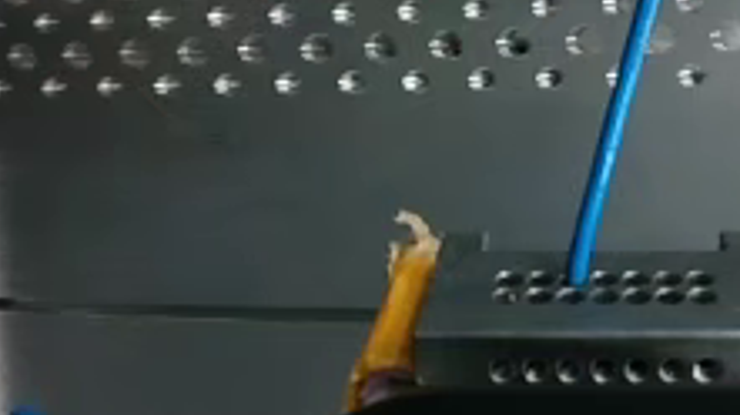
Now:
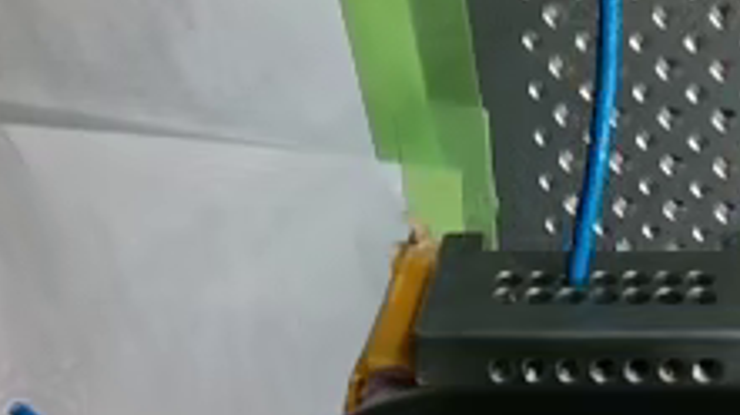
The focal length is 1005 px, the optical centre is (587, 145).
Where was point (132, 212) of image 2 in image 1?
out of view
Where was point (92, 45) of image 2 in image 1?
out of view
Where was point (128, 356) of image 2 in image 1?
out of view
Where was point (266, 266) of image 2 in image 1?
out of view
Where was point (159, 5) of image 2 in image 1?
out of view
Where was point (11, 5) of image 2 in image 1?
out of view
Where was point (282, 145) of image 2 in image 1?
out of view
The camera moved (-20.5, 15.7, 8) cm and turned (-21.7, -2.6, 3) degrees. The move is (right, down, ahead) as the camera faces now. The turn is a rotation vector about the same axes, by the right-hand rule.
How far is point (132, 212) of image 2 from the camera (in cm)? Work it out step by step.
In image 1: out of view, so can't triangulate
Estimated depth ≈ 46.6 cm
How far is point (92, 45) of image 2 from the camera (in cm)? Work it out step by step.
In image 1: out of view, so can't triangulate
Estimated depth ≈ 42.2 cm
